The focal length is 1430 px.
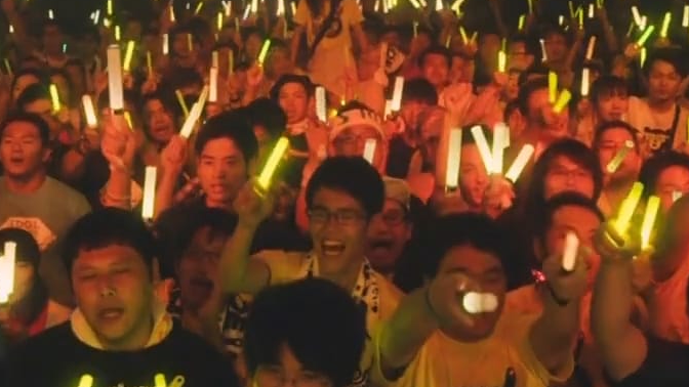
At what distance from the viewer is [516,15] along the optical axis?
53.4ft

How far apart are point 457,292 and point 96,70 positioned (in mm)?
5525

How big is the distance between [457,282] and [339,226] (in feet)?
1.92

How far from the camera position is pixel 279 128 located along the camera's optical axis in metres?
5.49

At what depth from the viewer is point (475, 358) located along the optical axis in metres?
3.19

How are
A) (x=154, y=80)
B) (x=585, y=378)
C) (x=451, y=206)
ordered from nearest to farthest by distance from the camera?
(x=585, y=378), (x=451, y=206), (x=154, y=80)

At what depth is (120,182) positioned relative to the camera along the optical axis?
479cm

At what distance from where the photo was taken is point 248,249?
3712 mm

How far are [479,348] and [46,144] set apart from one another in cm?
234

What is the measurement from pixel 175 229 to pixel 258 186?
0.64m

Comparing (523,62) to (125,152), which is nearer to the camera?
(125,152)

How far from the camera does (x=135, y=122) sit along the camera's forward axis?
5862 mm

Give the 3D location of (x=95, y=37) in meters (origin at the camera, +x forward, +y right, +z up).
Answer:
(9.66, -1.69, 1.06)

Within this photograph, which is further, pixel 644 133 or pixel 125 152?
pixel 644 133

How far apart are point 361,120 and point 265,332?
9.25ft

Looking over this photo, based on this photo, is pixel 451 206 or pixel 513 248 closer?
pixel 513 248

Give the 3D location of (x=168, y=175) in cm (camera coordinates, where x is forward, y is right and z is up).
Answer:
(485, -60, 6)

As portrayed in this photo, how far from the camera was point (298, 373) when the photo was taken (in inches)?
104

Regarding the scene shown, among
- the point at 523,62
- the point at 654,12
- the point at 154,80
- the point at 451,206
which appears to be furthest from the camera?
the point at 654,12

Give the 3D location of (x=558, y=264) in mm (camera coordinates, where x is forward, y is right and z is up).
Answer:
(3081, 460, -153)

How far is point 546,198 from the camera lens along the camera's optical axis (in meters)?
4.40

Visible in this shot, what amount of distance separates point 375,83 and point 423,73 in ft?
1.49

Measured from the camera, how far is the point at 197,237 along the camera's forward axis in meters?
4.03
